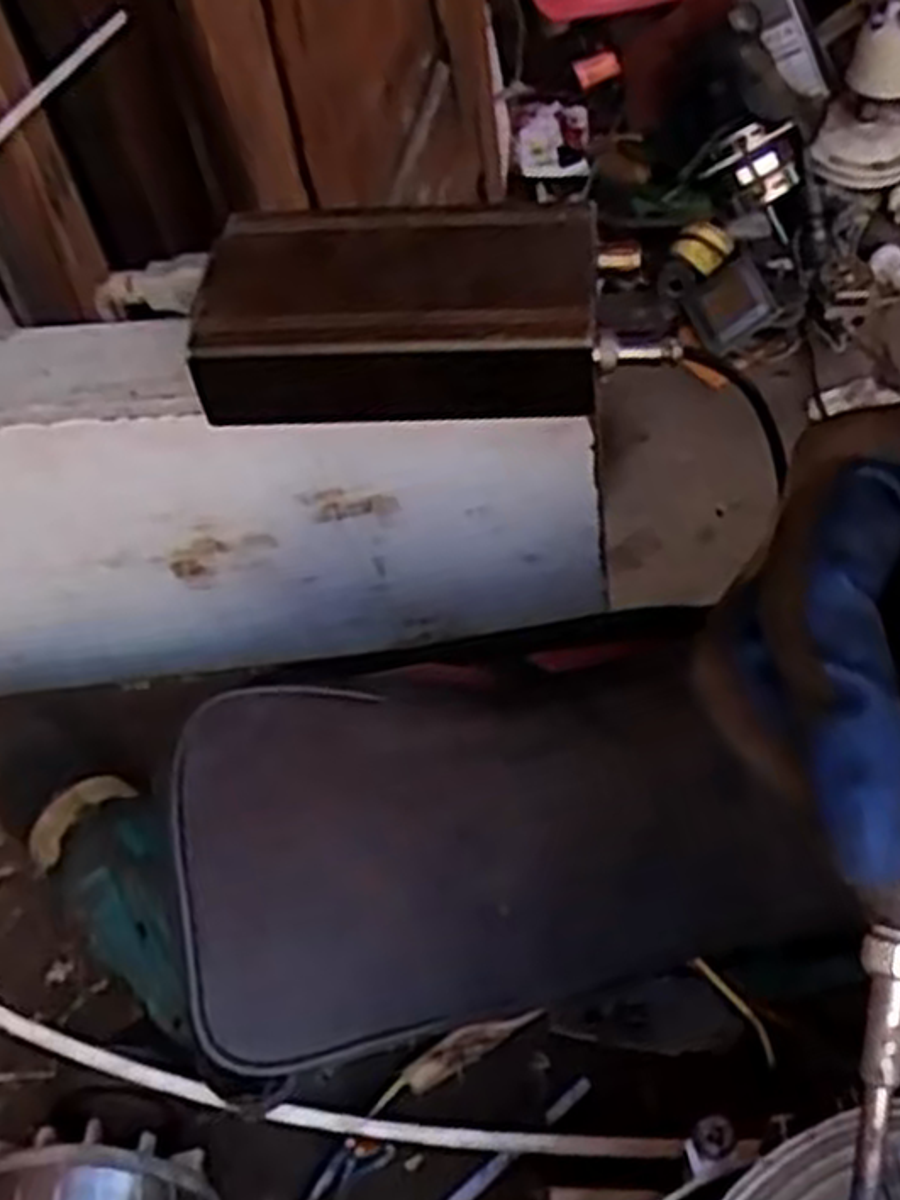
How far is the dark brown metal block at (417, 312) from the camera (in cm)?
47.7
